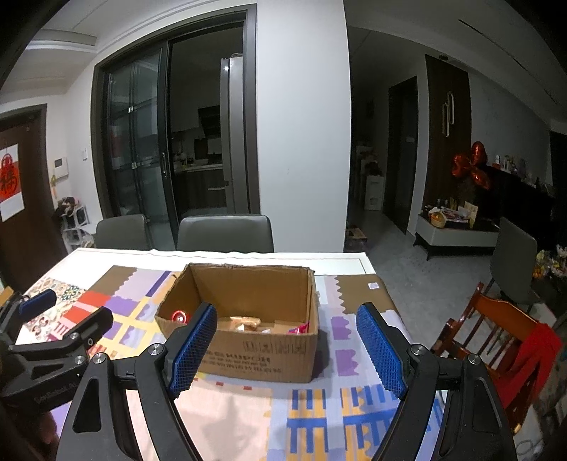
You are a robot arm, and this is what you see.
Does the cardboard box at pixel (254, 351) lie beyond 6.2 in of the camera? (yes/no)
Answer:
Yes.
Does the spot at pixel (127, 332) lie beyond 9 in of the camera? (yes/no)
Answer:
Yes.
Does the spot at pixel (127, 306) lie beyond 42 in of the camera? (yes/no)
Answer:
No.
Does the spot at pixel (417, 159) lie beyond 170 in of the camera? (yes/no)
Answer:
No.
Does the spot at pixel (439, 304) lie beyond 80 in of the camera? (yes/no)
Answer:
No.
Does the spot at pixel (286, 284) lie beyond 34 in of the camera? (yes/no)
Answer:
No.
